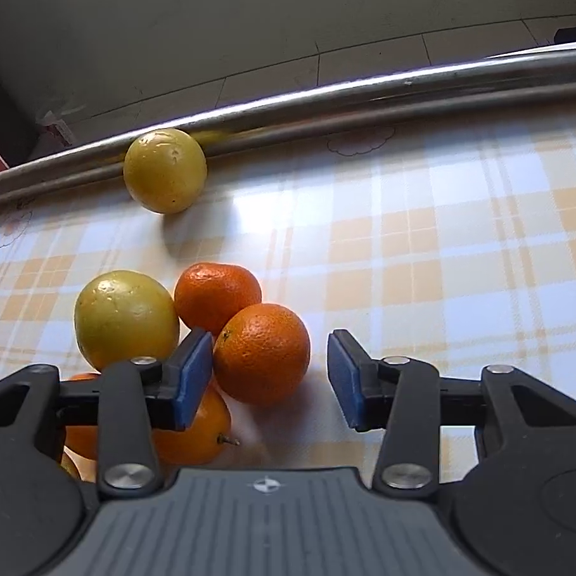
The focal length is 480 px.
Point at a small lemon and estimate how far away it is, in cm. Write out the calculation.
Pixel: (166, 164)
Opposite edges: (164, 128), (164, 213)
Size in pixels = 213 - 128 = 85 px
Physical size ≈ 4.6 cm
Depth = focal length × physical size / size in pixels = 480 × 4.6 / 85 = 26.0 cm
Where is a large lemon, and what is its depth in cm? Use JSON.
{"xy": [123, 315], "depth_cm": 17.5}
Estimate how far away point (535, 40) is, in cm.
100.3
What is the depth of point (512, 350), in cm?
15.0
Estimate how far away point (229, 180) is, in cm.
27.1
